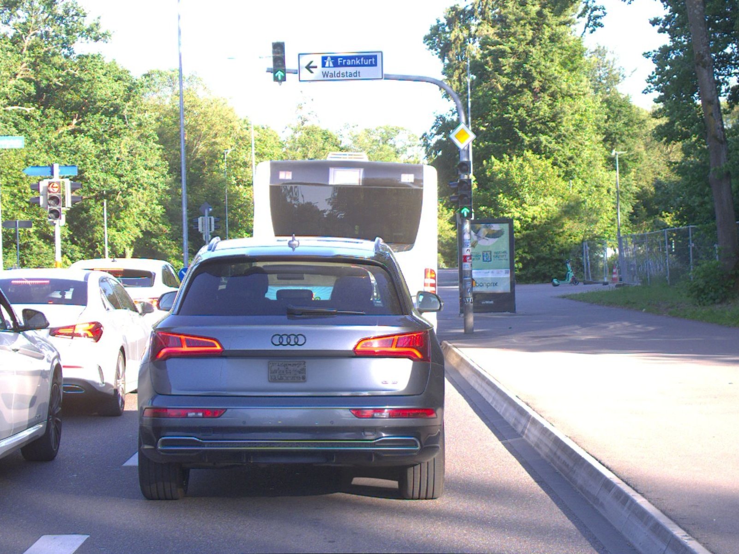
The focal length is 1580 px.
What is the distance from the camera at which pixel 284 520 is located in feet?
30.2

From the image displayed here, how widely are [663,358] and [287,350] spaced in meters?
12.0

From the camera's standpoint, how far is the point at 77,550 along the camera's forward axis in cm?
821

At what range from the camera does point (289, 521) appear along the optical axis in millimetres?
9220

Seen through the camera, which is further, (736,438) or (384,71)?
(384,71)

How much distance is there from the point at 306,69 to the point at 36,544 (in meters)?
24.3

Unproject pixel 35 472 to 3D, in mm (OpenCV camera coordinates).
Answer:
(-2390, 1387, 11309)

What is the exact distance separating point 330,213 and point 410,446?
12344 millimetres

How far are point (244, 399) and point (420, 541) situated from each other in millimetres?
1256

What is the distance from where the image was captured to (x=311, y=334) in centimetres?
889

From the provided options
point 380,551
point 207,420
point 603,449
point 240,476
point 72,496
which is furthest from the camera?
point 603,449

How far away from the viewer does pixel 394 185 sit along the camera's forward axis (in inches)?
832

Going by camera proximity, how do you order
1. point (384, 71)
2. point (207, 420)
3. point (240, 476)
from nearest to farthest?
point (207, 420), point (240, 476), point (384, 71)

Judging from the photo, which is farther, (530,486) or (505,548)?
(530,486)

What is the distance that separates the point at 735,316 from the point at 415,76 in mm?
8089

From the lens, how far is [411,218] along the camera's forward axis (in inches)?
831

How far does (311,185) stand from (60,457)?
9.86 metres

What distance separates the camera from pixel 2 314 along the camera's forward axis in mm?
10101

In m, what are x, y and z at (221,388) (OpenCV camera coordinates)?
(-0.84, 0.62, 8.91)

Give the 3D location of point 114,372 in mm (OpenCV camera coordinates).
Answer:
(-2344, 875, 14560)

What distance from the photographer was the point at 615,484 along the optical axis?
9614 millimetres

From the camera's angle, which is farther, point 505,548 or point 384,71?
point 384,71

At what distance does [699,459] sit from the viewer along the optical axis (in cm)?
1050
